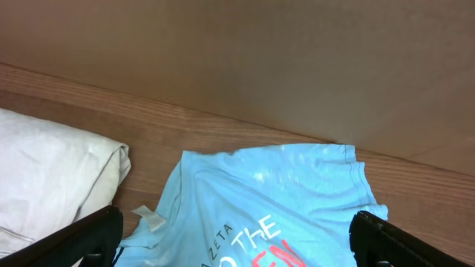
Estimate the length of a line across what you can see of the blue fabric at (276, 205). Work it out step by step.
Physical span ≈ 38.2 cm
Edge pixels: (158, 205), (379, 205)
Apparent span = 379 − 158 = 221 px
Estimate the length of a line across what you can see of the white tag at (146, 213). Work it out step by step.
Physical span ≈ 4.6 cm
Edge pixels: (139, 206), (159, 226)
Apparent span = √((159 − 139)² + (226 − 206)²) = 28 px
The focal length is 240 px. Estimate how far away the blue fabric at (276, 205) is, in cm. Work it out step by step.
Distance = focal length × physical span / apparent span = 240 × 38.2 / 221 = 41.5 cm
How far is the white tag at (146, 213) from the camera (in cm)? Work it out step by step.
Distance = focal length × physical span / apparent span = 240 × 4.6 / 28 = 39.4 cm
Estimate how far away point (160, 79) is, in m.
0.37
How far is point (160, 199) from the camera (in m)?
0.39
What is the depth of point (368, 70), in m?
0.25
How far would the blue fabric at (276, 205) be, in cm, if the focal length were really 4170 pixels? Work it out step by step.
Distance = focal length × physical span / apparent span = 4170 × 38.2 / 221 = 720.8 cm
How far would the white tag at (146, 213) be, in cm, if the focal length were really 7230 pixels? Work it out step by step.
Distance = focal length × physical span / apparent span = 7230 × 4.6 / 28 = 1187.8 cm
